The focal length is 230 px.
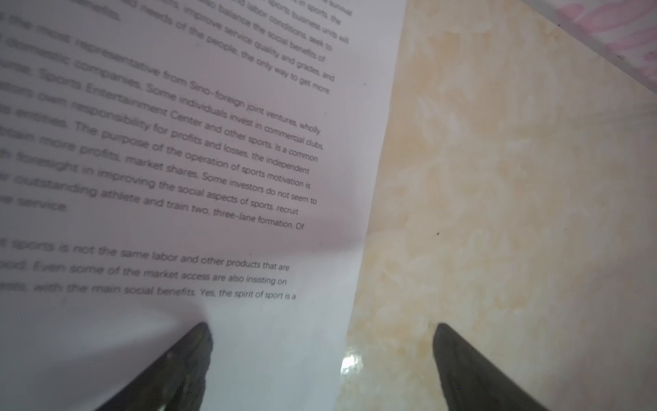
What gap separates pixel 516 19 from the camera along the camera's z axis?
175 mm

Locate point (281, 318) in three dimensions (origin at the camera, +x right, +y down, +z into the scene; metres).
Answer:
(-0.018, 0.050, 0.109)

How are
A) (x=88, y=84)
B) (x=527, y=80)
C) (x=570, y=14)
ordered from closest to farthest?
(x=88, y=84) < (x=527, y=80) < (x=570, y=14)

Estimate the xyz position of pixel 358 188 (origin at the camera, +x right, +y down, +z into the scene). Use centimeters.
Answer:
(2.1, -0.8, 12.3)

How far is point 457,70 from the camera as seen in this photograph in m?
0.15

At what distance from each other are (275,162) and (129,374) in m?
0.09

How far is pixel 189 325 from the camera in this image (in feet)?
0.30

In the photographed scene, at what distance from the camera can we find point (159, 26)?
0.272ft

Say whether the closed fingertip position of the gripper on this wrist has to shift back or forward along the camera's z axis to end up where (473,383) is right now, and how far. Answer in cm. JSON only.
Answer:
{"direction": "back", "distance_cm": 2.3}

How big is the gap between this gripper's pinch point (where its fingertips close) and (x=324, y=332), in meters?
0.03

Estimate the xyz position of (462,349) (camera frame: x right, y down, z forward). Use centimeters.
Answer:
(4.8, 4.5, 7.7)

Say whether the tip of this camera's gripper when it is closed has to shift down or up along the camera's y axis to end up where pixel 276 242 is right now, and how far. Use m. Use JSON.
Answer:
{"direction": "up", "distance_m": 0.035}

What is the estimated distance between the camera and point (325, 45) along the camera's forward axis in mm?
110

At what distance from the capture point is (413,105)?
136 mm

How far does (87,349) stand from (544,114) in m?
0.33

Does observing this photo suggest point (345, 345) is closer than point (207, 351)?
No

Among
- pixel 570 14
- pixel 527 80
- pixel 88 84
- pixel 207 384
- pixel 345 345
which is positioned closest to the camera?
pixel 88 84

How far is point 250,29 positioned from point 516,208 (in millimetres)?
225

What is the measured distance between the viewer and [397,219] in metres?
0.14

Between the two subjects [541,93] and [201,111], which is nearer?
[201,111]

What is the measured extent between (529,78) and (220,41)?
0.23 meters

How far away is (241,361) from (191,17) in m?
0.13

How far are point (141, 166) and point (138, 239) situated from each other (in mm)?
25

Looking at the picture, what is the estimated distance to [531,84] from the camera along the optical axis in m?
0.19

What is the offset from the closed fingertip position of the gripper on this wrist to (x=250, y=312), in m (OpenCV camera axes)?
(-0.030, -0.006, 0.009)

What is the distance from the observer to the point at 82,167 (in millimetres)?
77
